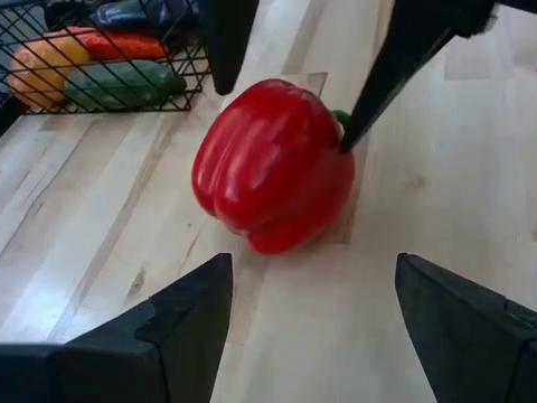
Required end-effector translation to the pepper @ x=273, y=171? Approximately 0.6 inches left, 0.6 inches up and 2.2 inches forward.
